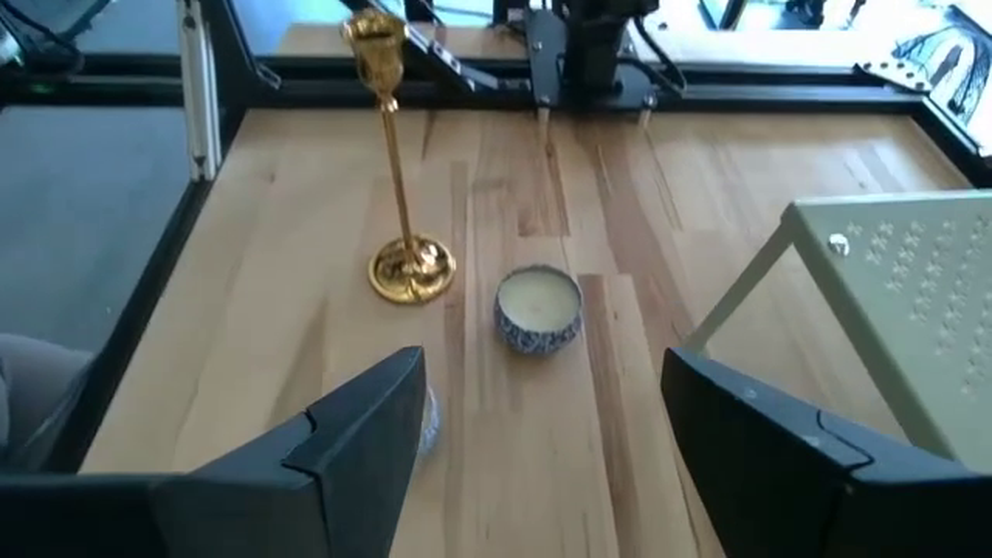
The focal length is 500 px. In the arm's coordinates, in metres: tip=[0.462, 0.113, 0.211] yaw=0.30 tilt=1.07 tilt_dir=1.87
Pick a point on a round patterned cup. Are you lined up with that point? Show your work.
Round patterned cup: pixel (538, 295)
Spot straight below the gripper: below the picture
Offset right in the picture ≈ 0.009 m
Offset up in the picture ≈ 0.162 m
Picture right, in the arm's axes = (cos(yaw), sin(yaw)) = (cos(0.30), sin(0.30)) = (0.955, 0.296)
Picture up, in the arm's axes = (-sin(yaw), cos(yaw)) = (-0.296, 0.955)
Move = offset right · picture right + offset up · picture up = 0.009 · (0.955, 0.296) + 0.162 · (-0.296, 0.955) = (-0.039, 0.157) m
Goal = tip + move = (0.462, 0.113) + (-0.039, 0.157) = (0.423, 0.270) m
Distance to move = √((-0.039)² + 0.157²) = 0.162 m
Lined up (within 0.02 m)? 0.162 ≥ 0.02, so no
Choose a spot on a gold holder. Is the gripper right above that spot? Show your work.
Gold holder: pixel (411, 265)
Spot straight below the gripper: below the picture
Offset right in the picture ≈ -0.085 m
Offset up in the picture ≈ 0.201 m
Picture right, in the arm's axes = (cos(yaw), sin(yaw)) = (cos(0.30), sin(0.30)) = (0.955, 0.296)
Picture up, in the arm's axes = (-sin(yaw), cos(yaw)) = (-0.296, 0.955)
Move = offset right · picture right + offset up · picture up = -0.085 · (0.955, 0.296) + 0.201 · (-0.296, 0.955) = (-0.141, 0.167) m
Goal = tip + move = (0.462, 0.113) + (-0.141, 0.167) = (0.321, 0.280) m
Distance to move = √((-0.141)² + 0.167²) = 0.219 m
Lined up (within 0.02 m)? 0.219 ≥ 0.02, so no
